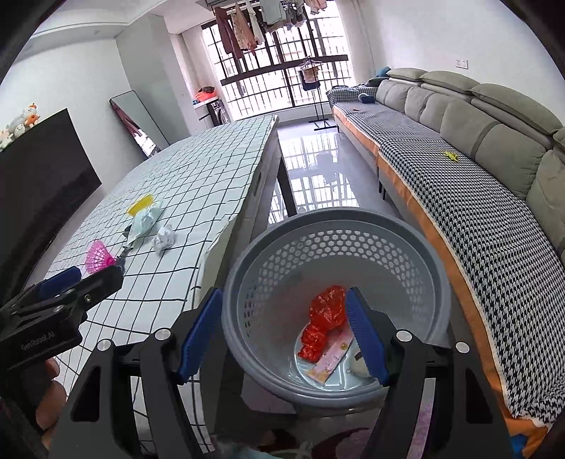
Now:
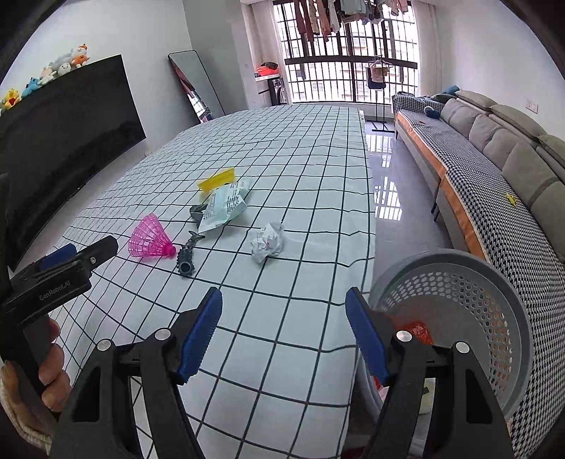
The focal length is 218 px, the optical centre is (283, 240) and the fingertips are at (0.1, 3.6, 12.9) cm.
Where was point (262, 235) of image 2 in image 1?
[158, 234]
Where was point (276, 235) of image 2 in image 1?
[168, 232]
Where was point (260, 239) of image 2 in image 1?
[157, 237]
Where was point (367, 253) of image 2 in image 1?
[224, 228]
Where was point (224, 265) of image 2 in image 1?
[141, 262]
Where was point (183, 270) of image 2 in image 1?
[117, 272]
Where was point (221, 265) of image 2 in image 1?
[140, 262]
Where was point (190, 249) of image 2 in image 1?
[123, 258]
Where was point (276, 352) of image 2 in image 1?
[161, 307]
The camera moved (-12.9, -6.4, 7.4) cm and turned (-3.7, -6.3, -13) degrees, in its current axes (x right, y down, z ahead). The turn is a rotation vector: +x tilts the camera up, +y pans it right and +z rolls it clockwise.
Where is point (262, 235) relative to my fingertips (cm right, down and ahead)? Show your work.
Same point in image 1: (158, 234)
Lens distortion: too large to triangulate
Depth ~ 23.7 cm
Right of the camera = (x - centre x) * depth / focal length = (262 - 283) * 23.7 / 218 = -2.3 cm
Down from the camera = (y - centre y) * depth / focal length = (235 - 240) * 23.7 / 218 = -0.5 cm
From the fingertips = (right, down, depth) - fingertips = (-2.3, -0.5, 23.7) - (0.1, 3.6, 12.9) = (-2.4, -4.1, 10.8) cm
Is that point where the fingertips would close? no
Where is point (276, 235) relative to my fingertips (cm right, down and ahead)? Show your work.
Same point in image 1: (168, 232)
Lens distortion: too large to triangulate
Depth ~ 24.5 cm
Right of the camera = (x - centre x) * depth / focal length = (276 - 283) * 24.5 / 218 = -0.8 cm
Down from the camera = (y - centre y) * depth / focal length = (235 - 240) * 24.5 / 218 = -0.6 cm
From the fingertips = (right, down, depth) - fingertips = (-0.8, -0.6, 24.5) - (0.1, 3.6, 12.9) = (-0.9, -4.2, 11.6) cm
Is that point where the fingertips would close? no
